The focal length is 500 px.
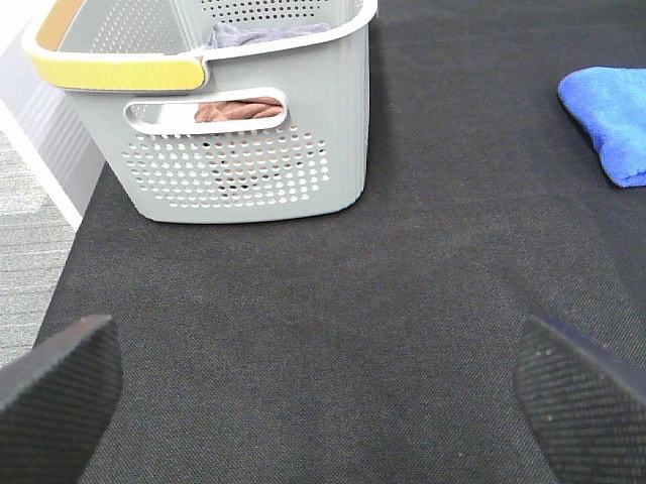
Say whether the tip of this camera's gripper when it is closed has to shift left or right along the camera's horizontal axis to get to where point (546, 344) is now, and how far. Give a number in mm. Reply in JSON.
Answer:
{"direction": "right", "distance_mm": 50}

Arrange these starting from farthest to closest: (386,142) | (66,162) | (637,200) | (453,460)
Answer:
(66,162)
(386,142)
(637,200)
(453,460)

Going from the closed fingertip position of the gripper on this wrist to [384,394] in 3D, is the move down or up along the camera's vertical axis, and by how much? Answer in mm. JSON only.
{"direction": "down", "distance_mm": 92}

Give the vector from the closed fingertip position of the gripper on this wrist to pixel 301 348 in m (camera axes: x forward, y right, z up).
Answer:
(0.263, -0.015, -0.067)

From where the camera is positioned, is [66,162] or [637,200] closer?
[637,200]

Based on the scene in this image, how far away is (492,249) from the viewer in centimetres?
42.7

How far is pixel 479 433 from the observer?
1.085 feet

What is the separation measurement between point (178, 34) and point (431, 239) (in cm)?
40.6

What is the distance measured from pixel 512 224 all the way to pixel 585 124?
150 mm

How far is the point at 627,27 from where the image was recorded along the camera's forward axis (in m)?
0.626

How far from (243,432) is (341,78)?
257 mm

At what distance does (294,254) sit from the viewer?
0.445m

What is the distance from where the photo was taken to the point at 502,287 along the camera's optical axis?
401mm

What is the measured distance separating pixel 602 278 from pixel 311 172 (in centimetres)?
24.7

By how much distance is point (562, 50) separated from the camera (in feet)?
1.990

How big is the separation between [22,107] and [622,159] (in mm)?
601

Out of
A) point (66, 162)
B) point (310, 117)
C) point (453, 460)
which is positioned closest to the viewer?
point (453, 460)

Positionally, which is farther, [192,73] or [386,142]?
[386,142]

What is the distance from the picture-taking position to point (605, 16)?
0.646m

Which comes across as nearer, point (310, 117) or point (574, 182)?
point (310, 117)

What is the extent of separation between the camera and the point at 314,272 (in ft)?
1.409

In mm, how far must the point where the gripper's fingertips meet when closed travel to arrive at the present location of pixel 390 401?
253

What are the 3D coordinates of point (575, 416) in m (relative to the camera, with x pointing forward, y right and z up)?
(0.101, 0.051, -0.039)

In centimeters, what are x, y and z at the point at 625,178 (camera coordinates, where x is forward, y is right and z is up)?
(45.2, 27.3, 3.7)

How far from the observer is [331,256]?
43.9 centimetres

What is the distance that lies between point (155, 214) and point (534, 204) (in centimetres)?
34.6

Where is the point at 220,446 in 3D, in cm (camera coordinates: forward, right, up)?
(34.3, -6.9, -15.5)
